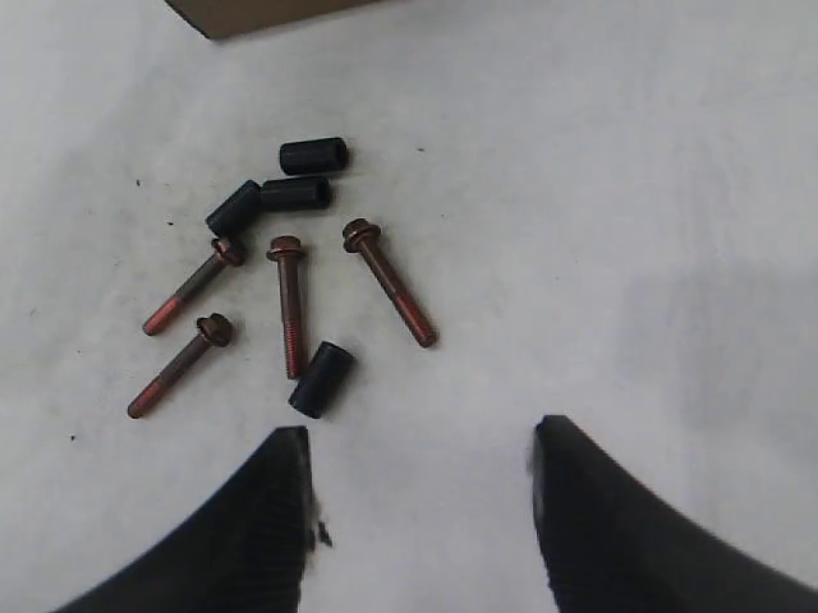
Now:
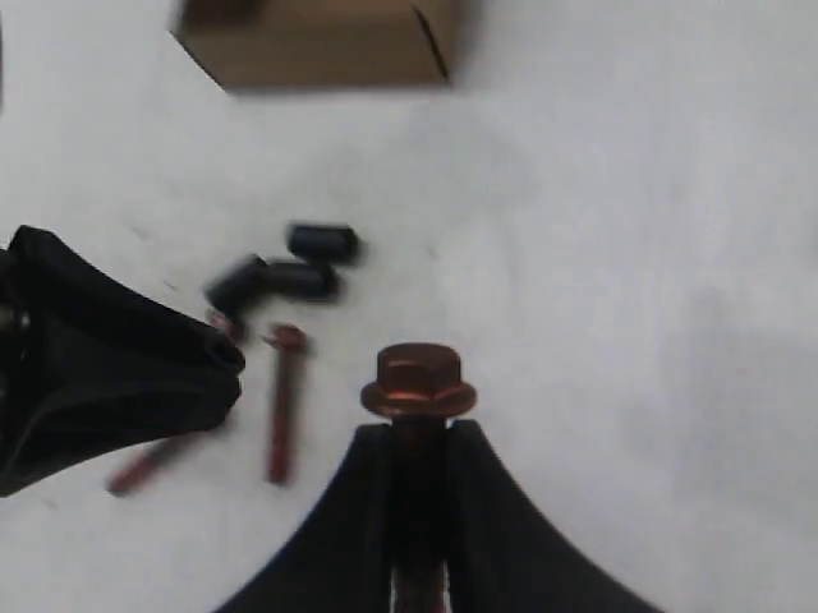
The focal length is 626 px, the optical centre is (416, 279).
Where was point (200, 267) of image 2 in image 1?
[198, 199]
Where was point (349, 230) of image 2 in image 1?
[338, 139]
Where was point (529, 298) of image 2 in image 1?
[518, 174]
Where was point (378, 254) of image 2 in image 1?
[370, 159]
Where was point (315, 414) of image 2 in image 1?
[323, 316]
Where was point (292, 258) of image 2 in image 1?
[285, 177]
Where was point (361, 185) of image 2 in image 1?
[344, 97]
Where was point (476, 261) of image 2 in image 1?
[463, 149]
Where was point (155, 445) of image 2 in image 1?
[173, 368]
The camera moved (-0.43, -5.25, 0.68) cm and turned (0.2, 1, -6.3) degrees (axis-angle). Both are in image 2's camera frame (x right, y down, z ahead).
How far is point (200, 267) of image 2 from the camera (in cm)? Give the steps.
Same point in image 1: (198, 199)
Lens distortion: small
Corrected for the turn = (198, 199) rotated by (-0.2, -1, 6.3) degrees = (196, 177)
Disparity in y = 177 - 267 = -90 px
Pixels from centre = 177 - 279 = -102 px
Depth = (focal length · move down - pixels from centre · move ahead) / disparity = (626 · (-5.25) - (-102) · 0.68) / (-90) = (-3286.5 - (-69.36)) / (-90) = -3217.14 / (-90) = 35.7 cm
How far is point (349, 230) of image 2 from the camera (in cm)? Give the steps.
Same point in image 1: (338, 139)
Lens distortion: small
Corrected for the turn = (338, 139) rotated by (-0.2, -1, 6.3) degrees = (343, 133)
Disparity in y = 133 - 230 = -97 px
Pixels from centre = 133 - 279 = -146 px
Depth = (focal length · move down - pixels from centre · move ahead) / disparity = (626 · (-5.25) - (-146) · 0.68) / (-97) = (-3286.5 - (-99.28)) / (-97) = -3187.22 / (-97) = 32.9 cm
